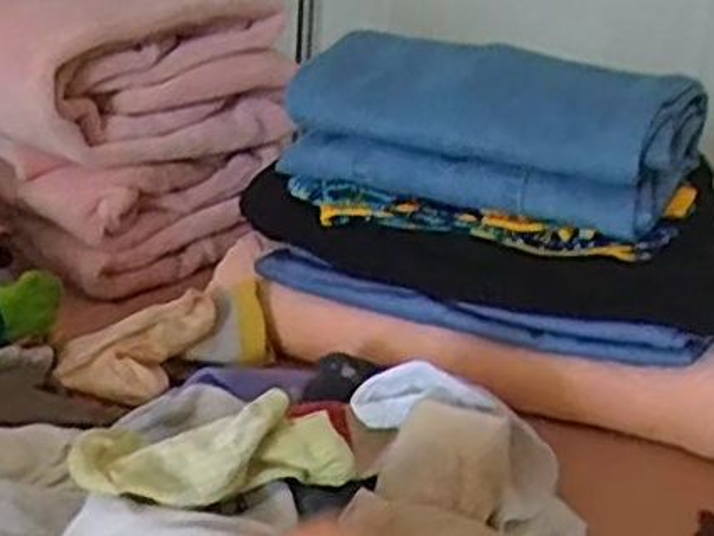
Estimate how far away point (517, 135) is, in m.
0.579
